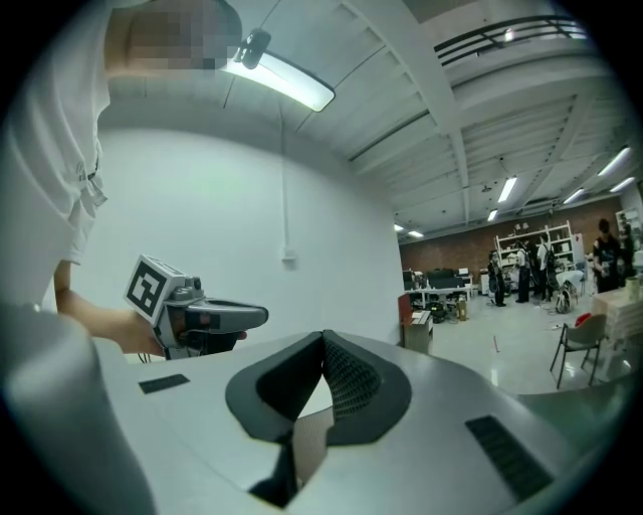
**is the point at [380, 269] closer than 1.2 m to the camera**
Nope.

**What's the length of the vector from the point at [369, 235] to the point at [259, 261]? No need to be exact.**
Around 1.3 m, point to point.

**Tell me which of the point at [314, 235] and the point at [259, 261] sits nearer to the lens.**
The point at [259, 261] is closer.

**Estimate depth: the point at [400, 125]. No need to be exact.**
The depth is 1.3 m.

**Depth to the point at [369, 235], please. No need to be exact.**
The point at [369, 235] sits about 1.8 m away.

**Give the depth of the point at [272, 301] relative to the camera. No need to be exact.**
About 1.0 m.

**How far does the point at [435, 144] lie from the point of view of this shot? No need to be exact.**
It's roughly 1.5 m from the lens.

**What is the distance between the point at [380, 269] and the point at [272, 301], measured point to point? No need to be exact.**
About 1.4 m.

